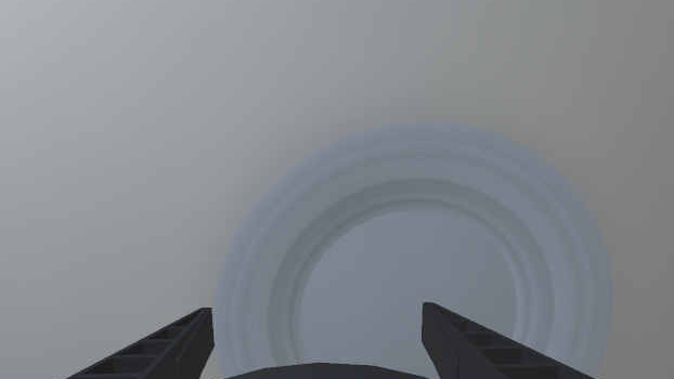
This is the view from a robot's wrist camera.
In gripper coordinates, the offset from the fingertips to the surface at (145, 332) is 99 mm left, 46 mm down and 93 mm forward.
The sideways and vertical offset from the gripper's axis to the surface at (267, 351) is 28 mm left and 53 mm down.
Expressed in the hand's own frame, the displacement to the surface at (170, 60) is 74 mm left, 103 mm up and 93 mm forward.
In the pointing direction, the distance still to close between the jaws and the surface at (267, 351) is 84 mm.
